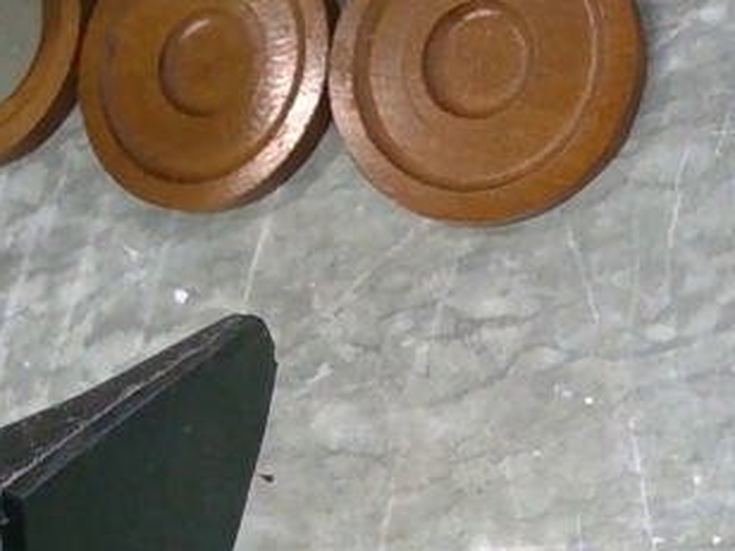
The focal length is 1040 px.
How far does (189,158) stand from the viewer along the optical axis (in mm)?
391

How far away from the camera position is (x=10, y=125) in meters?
0.43

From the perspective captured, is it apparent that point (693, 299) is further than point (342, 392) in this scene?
No

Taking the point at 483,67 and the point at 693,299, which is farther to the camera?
the point at 483,67

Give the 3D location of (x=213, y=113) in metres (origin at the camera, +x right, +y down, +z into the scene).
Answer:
(-0.054, -0.059, 0.389)

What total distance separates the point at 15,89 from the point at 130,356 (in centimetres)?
11.6

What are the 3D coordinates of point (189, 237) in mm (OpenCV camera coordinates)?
(-64, -15, 402)

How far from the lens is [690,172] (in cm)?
31.1

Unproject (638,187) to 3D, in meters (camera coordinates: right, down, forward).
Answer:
(0.086, -0.028, 0.319)

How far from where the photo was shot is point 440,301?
35.0 cm

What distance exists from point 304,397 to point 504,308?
0.264 ft

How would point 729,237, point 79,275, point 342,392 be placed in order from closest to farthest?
point 729,237 → point 342,392 → point 79,275

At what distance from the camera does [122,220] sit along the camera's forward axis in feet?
1.37

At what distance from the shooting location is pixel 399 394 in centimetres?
35.6

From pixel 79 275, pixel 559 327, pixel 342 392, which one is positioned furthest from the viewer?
pixel 79 275

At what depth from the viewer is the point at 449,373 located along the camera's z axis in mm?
347

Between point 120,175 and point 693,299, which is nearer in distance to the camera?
point 693,299

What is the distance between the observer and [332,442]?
1.205ft

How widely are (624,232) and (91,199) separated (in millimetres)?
213

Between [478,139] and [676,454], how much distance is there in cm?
11.8

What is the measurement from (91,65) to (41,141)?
4.2 centimetres

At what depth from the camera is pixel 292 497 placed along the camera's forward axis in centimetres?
37.4

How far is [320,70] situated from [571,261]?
0.364 ft
